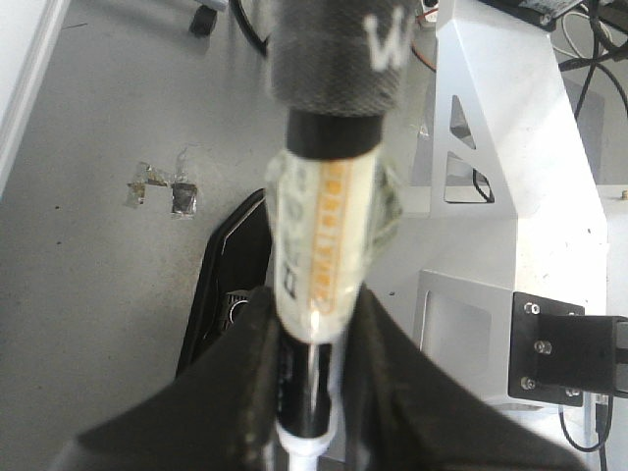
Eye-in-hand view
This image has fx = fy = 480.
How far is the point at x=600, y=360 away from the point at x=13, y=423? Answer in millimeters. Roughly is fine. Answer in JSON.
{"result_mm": 916}
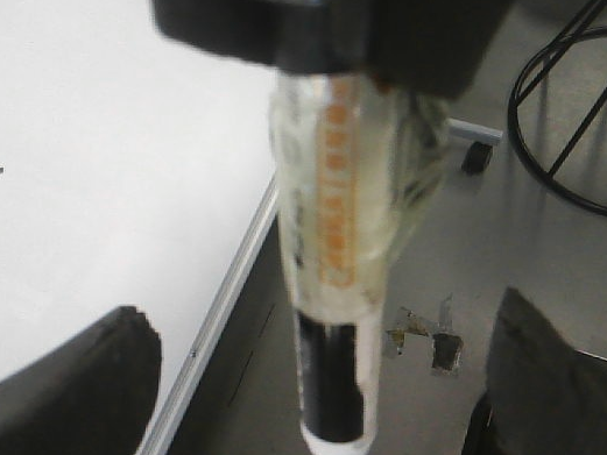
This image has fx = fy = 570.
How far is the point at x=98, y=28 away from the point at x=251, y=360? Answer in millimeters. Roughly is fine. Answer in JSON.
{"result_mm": 845}
